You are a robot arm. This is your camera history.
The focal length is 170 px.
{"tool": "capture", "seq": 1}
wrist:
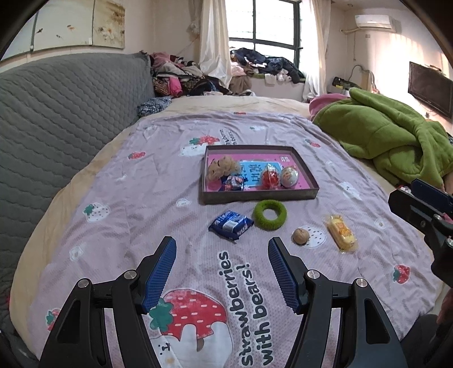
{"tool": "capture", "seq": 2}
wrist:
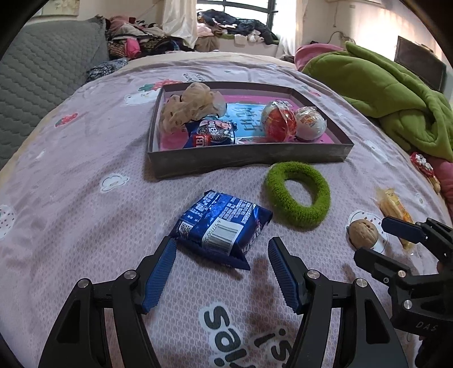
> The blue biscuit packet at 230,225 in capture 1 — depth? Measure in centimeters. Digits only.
32.8
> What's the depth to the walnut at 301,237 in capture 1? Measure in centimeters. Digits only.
30.0
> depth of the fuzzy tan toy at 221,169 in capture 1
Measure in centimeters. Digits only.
43.7
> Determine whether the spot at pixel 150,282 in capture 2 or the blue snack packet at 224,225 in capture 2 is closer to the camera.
spot at pixel 150,282 in capture 2
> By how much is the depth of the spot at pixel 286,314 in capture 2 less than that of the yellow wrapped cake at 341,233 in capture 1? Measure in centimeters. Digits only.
19.7
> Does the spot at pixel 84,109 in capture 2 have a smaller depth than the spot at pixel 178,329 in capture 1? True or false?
false
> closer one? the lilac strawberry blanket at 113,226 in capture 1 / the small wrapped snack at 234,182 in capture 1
lilac strawberry blanket
